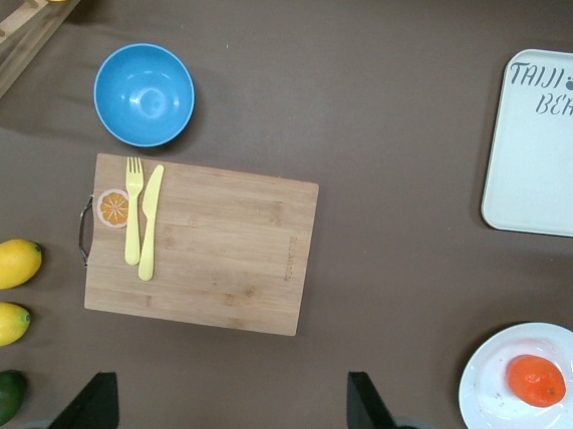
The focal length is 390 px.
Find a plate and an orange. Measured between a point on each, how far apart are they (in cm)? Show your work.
Plate: at (497, 415), depth: about 63.0 cm
Orange: at (534, 379), depth: about 58.4 cm
Gap across the image: about 8.1 cm
Depth gap = 63.0 - 58.4 = 4.6 cm
Total distance = sqrt(gap across the image^2 + depth gap^2) = sqrt(8.1^2 + 4.6^2) = 9.3 cm
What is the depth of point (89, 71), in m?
0.565
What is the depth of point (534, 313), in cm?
62.0
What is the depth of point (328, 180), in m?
0.589
